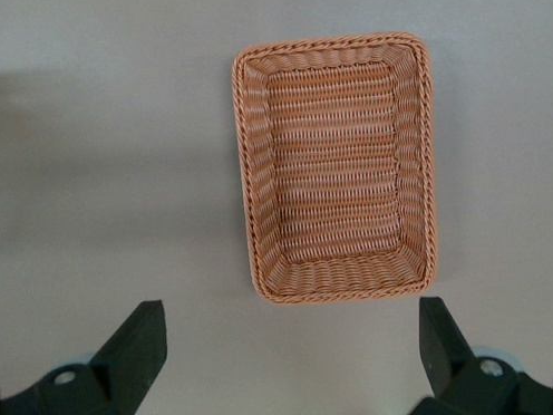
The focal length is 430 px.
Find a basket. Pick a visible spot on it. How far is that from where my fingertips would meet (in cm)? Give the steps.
Where the fingertips would meet: at (293, 306), depth ≈ 16.4 cm
Basket: at (426, 158), depth ≈ 53.3 cm
Ahead = object depth - fingertip depth = 53.3 - 16.4 = 36.9 cm
Right of the fingertips ≈ 14.0 cm
Down from the fingertips ≈ -4.7 cm
Distance = √(ahead² + right² + down²) = √(36.9² + 14.0² + (-4.7)²) = 39.7 cm
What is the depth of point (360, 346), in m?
0.64
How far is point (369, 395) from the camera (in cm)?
65.6
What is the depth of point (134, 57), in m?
0.59
